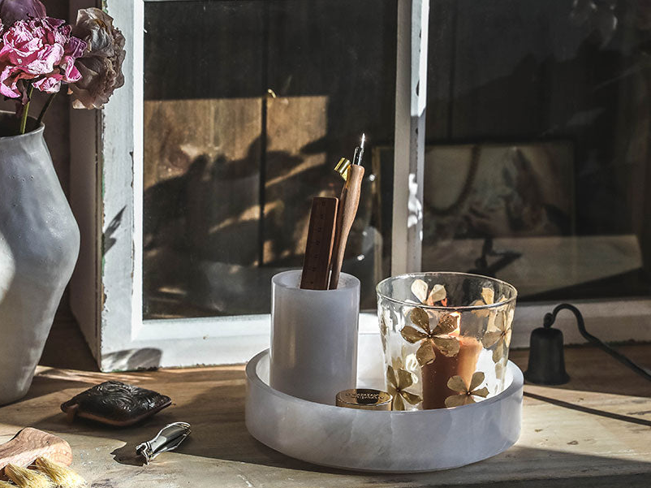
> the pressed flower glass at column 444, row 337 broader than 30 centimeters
No
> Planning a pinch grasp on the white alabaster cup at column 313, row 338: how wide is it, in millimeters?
Around 80 millimeters
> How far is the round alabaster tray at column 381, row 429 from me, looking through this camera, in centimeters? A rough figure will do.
Around 146 centimeters
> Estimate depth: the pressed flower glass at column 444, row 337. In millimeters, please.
Around 1537 millimeters
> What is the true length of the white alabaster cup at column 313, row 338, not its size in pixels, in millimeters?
Around 124 millimeters
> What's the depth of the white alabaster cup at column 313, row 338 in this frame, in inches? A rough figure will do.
Around 61 inches
